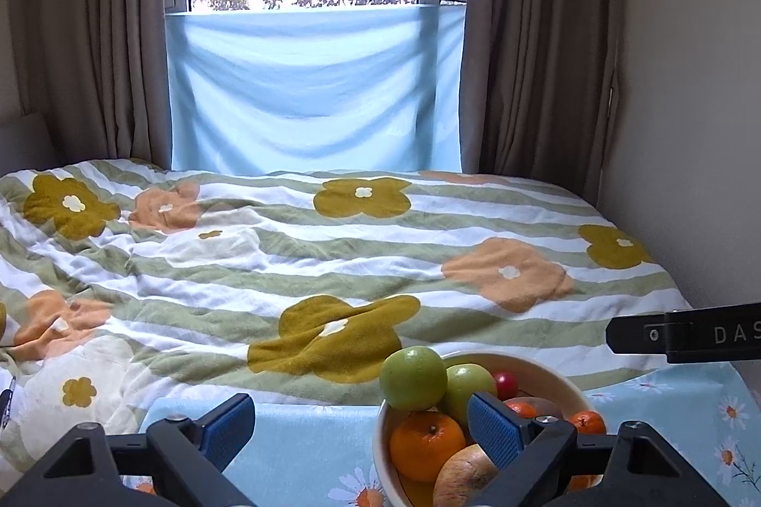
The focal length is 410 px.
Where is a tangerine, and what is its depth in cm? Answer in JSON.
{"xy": [426, 439], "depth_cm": 28.8}
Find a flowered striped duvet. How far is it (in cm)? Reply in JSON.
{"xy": [114, 287], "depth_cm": 83.8}
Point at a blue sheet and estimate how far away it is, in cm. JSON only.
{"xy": [311, 90], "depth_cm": 135.8}
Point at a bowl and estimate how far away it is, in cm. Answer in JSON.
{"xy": [535, 373], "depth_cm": 36.0}
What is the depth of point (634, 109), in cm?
102.3
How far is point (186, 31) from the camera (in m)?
1.165
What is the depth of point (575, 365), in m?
0.638
